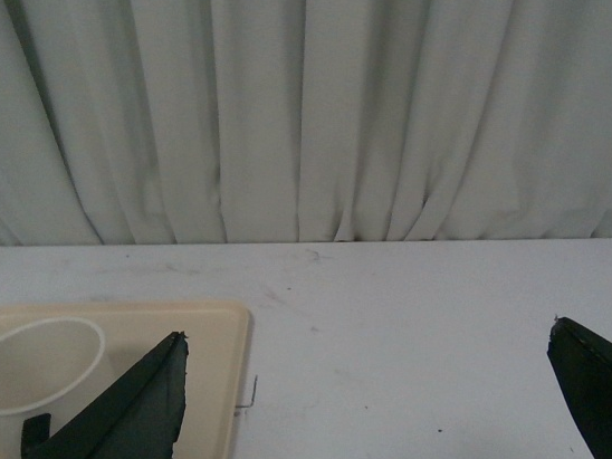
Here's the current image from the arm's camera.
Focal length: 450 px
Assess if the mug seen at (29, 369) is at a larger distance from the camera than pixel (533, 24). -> No
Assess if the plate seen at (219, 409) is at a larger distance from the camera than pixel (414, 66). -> No
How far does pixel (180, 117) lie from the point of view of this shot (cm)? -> That's 50.5 cm.
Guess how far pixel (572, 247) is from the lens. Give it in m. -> Pixel (572, 247) sits about 0.613 m away.
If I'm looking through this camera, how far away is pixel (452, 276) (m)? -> 0.561 m or so.
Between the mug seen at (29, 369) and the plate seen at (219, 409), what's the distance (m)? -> Somewhere around 0.161 m.
